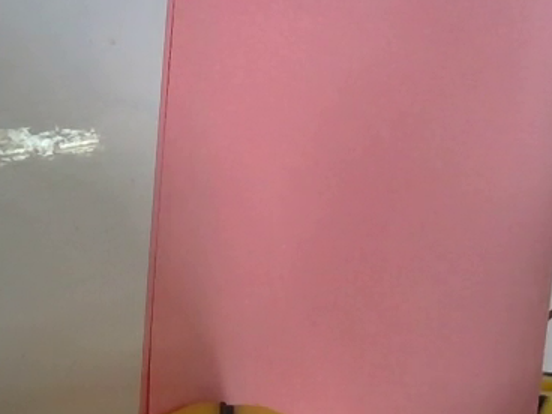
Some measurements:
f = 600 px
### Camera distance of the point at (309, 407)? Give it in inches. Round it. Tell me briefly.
The point at (309, 407) sits about 4 in away.

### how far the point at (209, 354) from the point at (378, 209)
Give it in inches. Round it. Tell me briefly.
I get 2 in.

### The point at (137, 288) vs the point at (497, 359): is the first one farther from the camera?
no

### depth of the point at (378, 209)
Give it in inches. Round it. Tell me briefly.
Maybe 5 in.

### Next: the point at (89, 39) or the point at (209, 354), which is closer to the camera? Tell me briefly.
Closer: the point at (89, 39)

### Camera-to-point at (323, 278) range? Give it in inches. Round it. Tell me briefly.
Estimated at 4 in.

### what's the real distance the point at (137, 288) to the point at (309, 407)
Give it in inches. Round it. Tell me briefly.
About 2 in.

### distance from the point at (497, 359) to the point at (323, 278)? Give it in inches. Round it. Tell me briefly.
Around 2 in.

